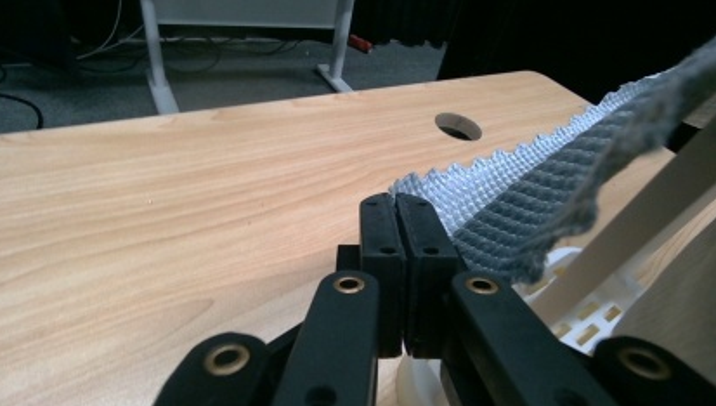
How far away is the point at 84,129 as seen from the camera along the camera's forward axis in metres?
0.26

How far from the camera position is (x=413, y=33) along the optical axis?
2.29 m

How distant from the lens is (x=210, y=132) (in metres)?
0.29

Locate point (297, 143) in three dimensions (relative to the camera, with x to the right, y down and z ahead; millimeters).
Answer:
(-49, -48, 304)

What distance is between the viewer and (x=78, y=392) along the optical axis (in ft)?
0.50

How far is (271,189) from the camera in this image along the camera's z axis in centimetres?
26.0

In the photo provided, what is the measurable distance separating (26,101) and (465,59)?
1.49 meters

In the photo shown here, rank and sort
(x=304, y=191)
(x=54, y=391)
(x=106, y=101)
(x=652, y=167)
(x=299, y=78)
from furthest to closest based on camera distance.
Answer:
(x=299, y=78) → (x=106, y=101) → (x=652, y=167) → (x=304, y=191) → (x=54, y=391)

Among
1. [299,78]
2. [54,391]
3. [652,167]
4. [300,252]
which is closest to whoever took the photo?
[54,391]

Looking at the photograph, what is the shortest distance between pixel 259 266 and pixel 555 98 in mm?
453

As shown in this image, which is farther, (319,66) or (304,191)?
(319,66)

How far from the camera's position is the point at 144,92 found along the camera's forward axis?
1.37 meters

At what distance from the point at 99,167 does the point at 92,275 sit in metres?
0.09

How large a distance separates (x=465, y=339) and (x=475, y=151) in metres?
0.31

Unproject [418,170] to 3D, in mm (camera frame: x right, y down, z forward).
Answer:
(50, -26, 311)

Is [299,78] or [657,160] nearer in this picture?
[657,160]

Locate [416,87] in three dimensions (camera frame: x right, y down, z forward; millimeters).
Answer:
(66, -130, 426)

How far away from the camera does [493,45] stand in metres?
1.30

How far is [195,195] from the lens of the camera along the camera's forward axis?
9.52 inches

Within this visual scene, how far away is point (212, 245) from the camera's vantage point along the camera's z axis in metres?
0.22

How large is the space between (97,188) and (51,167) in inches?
1.37

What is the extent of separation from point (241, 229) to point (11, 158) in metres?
0.15

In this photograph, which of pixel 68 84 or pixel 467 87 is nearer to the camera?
pixel 467 87
